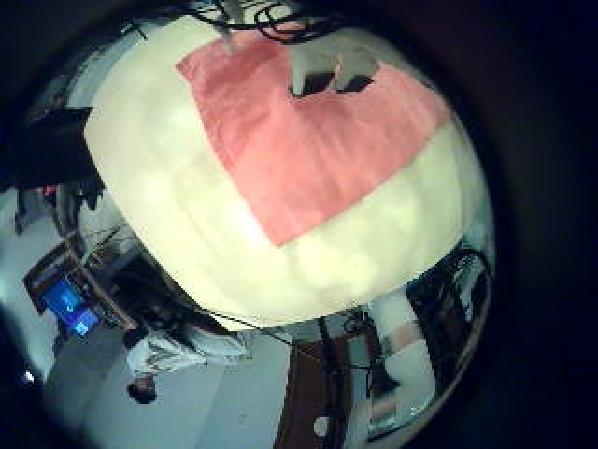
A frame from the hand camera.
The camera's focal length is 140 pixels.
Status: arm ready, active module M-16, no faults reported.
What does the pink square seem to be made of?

Cloth

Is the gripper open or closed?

The gripper looks slightly open, with a gap between its two fingers.

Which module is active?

M-16

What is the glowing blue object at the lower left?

It looks like a lit screen.

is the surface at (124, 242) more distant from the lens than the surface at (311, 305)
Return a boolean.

true

